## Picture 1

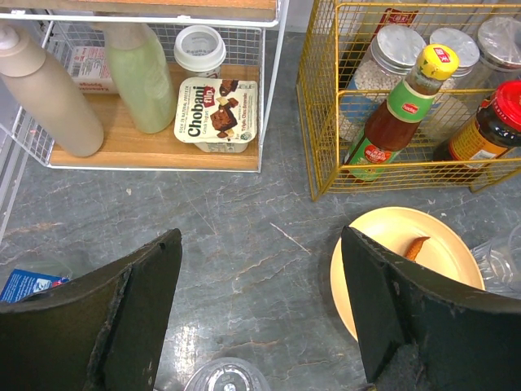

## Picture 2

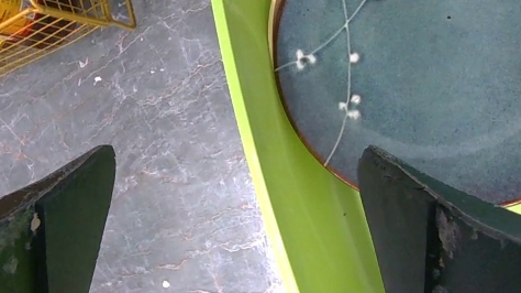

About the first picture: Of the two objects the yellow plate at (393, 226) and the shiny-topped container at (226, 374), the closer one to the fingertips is the shiny-topped container.
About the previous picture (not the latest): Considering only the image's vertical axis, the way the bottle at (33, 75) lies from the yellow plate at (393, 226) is up.
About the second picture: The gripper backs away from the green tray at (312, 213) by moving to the left.
